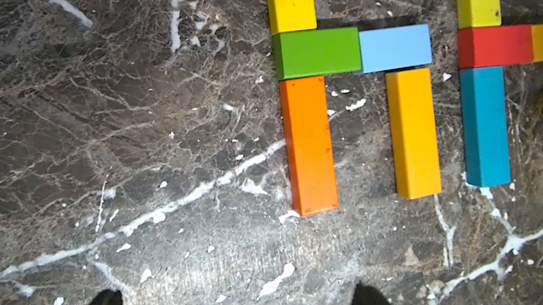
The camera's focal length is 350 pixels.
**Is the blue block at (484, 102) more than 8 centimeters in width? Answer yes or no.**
no

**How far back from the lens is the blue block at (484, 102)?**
It's roughly 11.1 inches from the lens.

